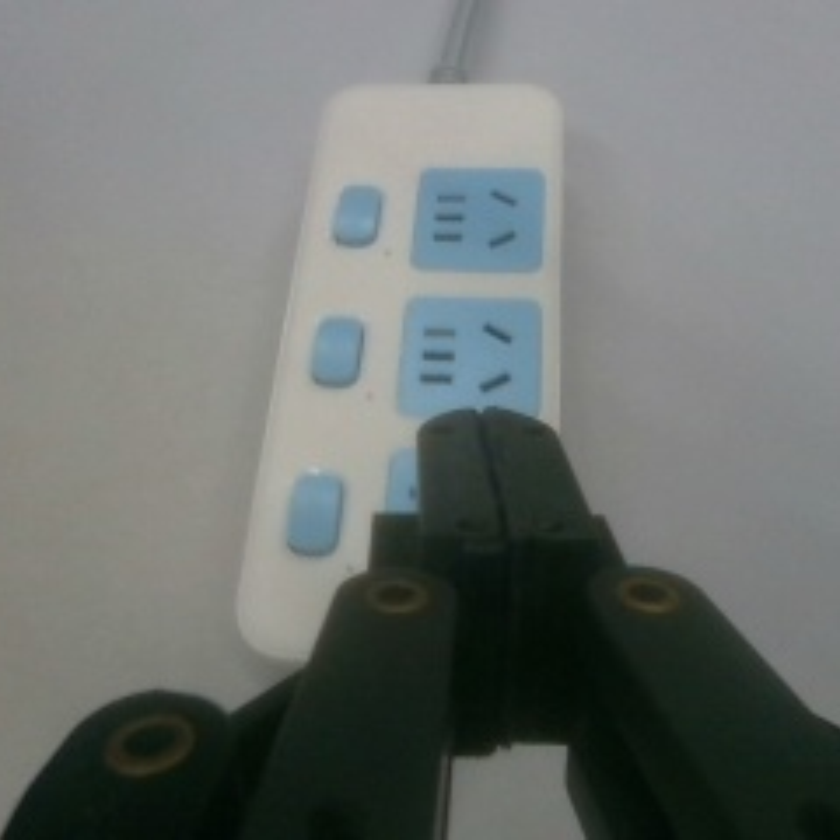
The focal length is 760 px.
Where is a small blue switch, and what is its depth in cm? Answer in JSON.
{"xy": [337, 334], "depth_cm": 19.2}
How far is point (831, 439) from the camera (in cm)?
20.3
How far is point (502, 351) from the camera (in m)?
0.187
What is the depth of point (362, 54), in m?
0.272
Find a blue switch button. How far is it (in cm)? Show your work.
Position in the image: (316, 495)
Endpoints: (315, 474), (315, 554)
Size in pixels = 554 - 474 = 80 px
Real size ≈ 1.9 cm
Distance = focal length × real size / size in pixels = 760 × 1.9 / 80 = 18.1 cm
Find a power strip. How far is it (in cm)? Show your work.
Position in the image: (425, 302)
Endpoints: (283, 351), (559, 400)
Size in pixels = √((559 - 283)² + (400 - 351)²) = 280 px
Real size ≈ 7.0 cm
Distance = focal length × real size / size in pixels = 760 × 7.0 / 280 = 19.0 cm
